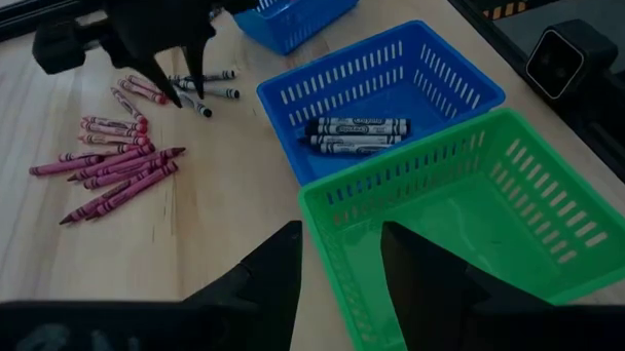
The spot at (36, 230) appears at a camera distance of 30.7 centimetres.
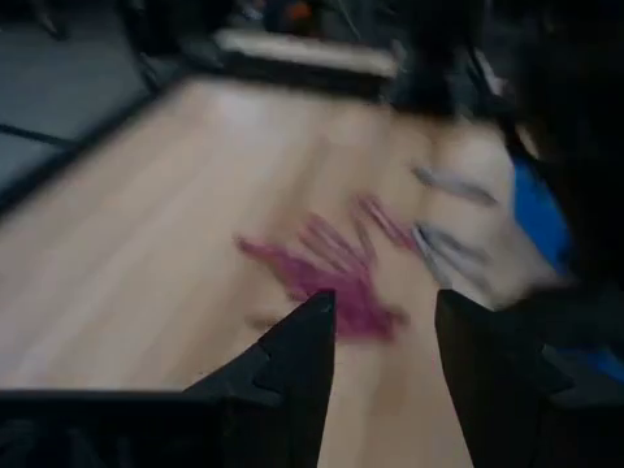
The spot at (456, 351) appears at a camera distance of 8.7 centimetres.
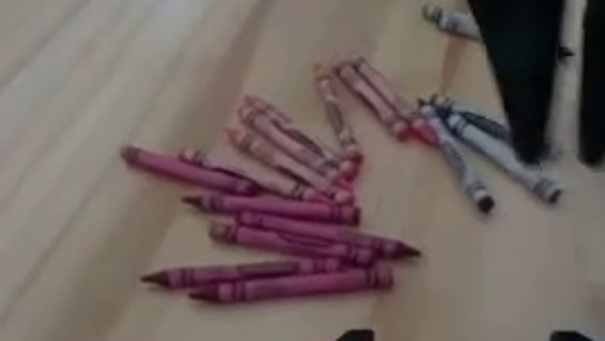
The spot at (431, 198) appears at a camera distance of 36.8 centimetres.
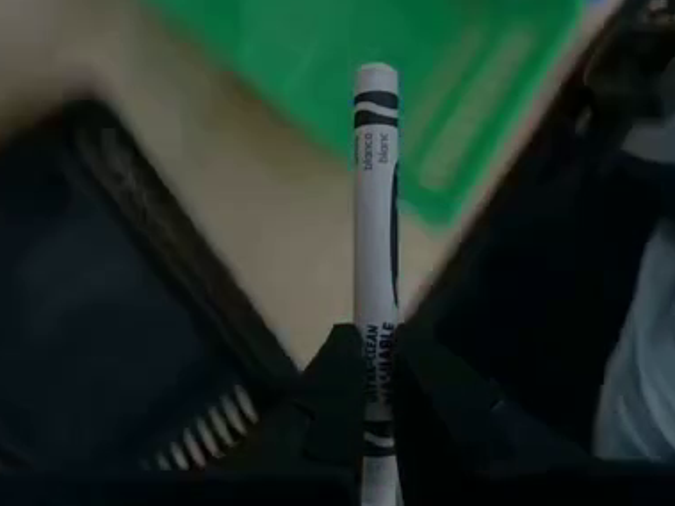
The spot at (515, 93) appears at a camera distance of 22.8 centimetres.
